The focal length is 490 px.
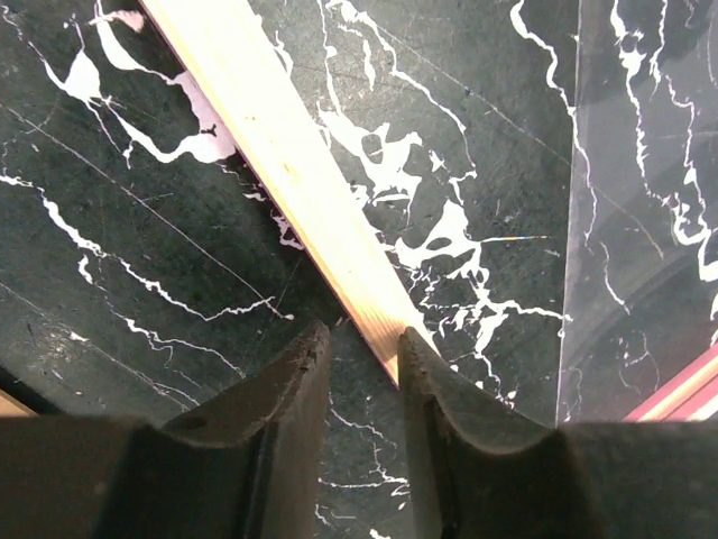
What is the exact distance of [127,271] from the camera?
129 millimetres

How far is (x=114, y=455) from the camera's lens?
33 millimetres

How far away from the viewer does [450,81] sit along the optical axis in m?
0.14

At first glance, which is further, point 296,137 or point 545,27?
point 545,27

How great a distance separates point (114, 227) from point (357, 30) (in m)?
0.08

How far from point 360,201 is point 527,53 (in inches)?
2.74

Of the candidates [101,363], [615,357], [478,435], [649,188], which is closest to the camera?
[478,435]

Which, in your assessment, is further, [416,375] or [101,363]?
[101,363]

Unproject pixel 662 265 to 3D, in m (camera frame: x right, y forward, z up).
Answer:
(0.144, 0.225, 0.002)

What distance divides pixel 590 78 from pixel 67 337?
18.0cm

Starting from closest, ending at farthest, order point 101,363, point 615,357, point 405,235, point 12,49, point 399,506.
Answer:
point 12,49, point 101,363, point 405,235, point 399,506, point 615,357

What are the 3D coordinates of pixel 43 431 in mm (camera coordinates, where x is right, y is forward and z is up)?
(-22, 33, -11)

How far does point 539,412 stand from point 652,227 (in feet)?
0.33

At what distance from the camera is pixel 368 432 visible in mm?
192

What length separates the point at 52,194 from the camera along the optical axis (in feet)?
0.38

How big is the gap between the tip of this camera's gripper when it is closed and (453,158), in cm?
6.2

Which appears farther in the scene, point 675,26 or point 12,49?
point 675,26

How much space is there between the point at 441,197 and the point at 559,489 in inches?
5.20

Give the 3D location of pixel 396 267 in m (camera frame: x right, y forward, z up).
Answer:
(0.013, 0.164, 0.001)

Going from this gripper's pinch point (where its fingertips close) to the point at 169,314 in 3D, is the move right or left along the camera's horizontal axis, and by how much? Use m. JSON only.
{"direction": "left", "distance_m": 0.054}

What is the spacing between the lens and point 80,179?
116mm

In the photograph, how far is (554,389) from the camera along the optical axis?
0.761 feet

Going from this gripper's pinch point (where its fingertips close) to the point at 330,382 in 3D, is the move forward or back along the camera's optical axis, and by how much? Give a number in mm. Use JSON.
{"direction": "forward", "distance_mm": 24}

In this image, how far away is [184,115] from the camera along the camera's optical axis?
119mm

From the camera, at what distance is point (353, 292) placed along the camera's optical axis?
5.55 inches

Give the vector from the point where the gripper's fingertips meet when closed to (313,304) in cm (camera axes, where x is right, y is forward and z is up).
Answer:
(-1.5, 0.8, 0.8)

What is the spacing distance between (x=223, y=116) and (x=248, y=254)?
4.2 centimetres
